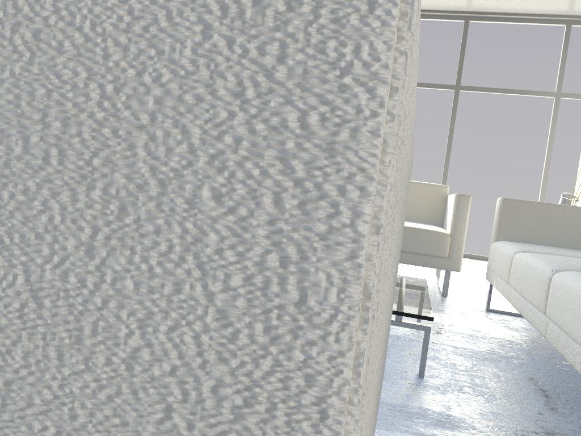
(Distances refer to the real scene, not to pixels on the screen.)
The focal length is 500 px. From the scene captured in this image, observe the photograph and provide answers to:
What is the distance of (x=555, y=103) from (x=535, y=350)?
12.7 feet

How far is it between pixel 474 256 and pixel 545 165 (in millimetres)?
1142

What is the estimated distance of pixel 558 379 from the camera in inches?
63.9

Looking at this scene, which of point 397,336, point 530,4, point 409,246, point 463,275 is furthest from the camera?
point 530,4

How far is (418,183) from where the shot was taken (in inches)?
135

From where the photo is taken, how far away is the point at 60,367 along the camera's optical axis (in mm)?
181

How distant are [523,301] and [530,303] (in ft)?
0.51

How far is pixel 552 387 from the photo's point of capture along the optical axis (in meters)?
1.54

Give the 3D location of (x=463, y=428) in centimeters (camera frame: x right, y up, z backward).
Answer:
(40, -49, -117)

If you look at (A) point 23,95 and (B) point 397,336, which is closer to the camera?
(A) point 23,95

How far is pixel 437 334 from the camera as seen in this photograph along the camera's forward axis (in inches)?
79.1

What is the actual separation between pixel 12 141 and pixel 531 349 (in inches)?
83.6

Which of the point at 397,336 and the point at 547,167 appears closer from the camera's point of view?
the point at 397,336

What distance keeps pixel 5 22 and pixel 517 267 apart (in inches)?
77.3

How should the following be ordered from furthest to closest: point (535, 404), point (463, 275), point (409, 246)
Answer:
1. point (463, 275)
2. point (409, 246)
3. point (535, 404)

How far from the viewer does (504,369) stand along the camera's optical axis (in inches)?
65.1

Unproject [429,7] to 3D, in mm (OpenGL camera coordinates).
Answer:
(1416, 2145, -5135)

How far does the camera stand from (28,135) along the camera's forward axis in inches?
7.1

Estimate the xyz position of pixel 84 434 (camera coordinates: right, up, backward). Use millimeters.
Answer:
(-73, -77, -179)

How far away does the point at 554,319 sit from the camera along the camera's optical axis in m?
1.37

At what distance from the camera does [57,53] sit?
0.18 metres

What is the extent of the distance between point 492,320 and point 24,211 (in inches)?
98.2

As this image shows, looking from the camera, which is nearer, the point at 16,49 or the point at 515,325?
the point at 16,49
